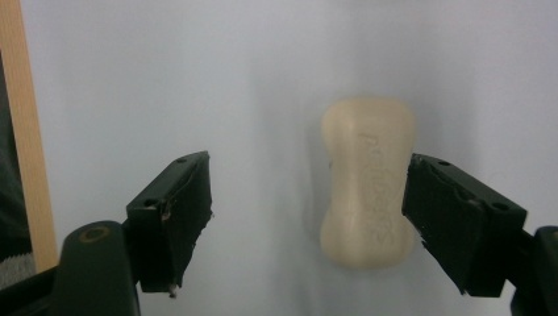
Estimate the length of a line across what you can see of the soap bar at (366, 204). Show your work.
True size ≈ 9.2 cm
Opposite edges: (366, 268), (368, 96)
Size in the image = √((368 − 366)² + (268 − 96)²) = 172 px
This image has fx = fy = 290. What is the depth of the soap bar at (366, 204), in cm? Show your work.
Depth = focal length × true size ÷ size in the image = 290 × 9.2 ÷ 172 = 15.5 cm
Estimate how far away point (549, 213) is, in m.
0.180
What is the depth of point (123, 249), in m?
0.057
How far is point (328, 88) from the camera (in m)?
0.173
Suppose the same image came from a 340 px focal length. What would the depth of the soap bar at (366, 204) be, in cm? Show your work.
Depth = focal length × true size ÷ size in the image = 340 × 9.2 ÷ 172 = 18.2 cm
